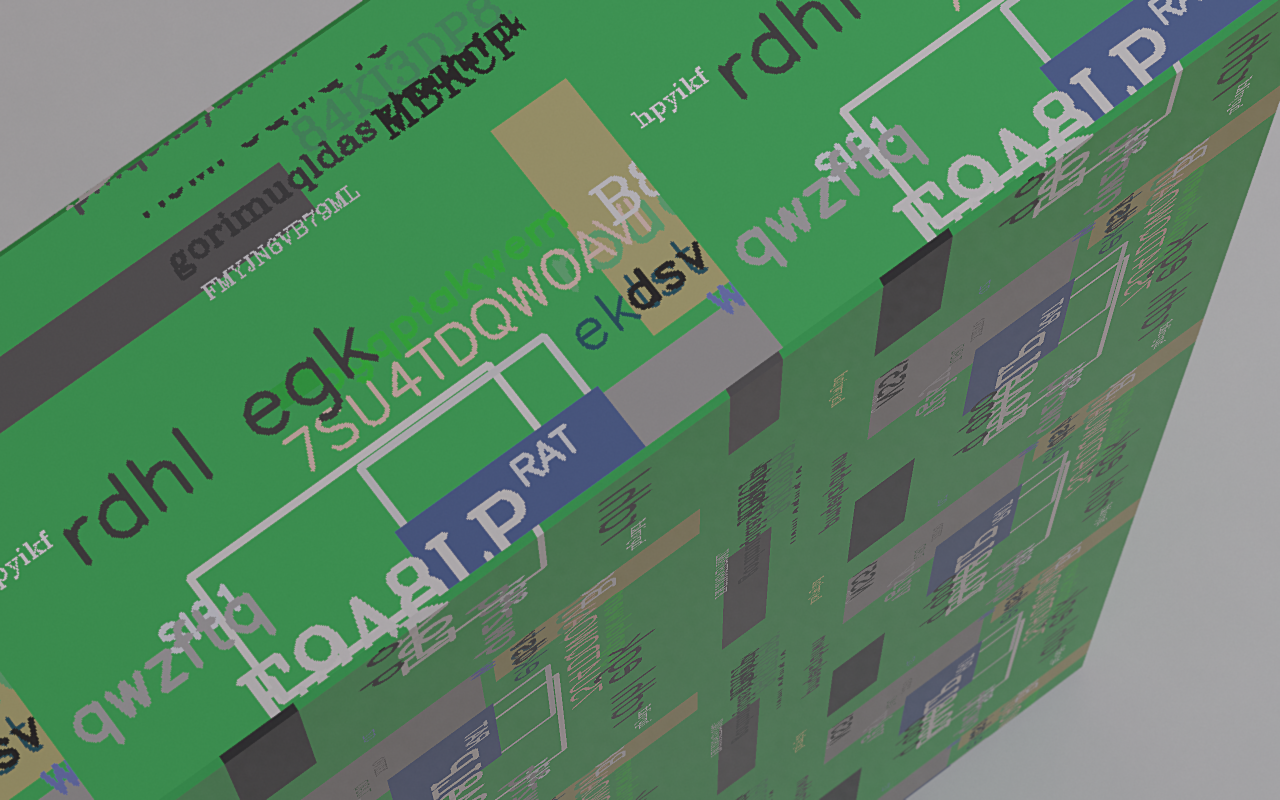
closer to viewer the point at (564,450) vs the point at (1069,550): The point at (564,450)
the point at (986,243) observed depth: 46 cm
camera-to-point at (851,796) distance: 70 cm
distance from camera to the point at (990,605): 64 cm
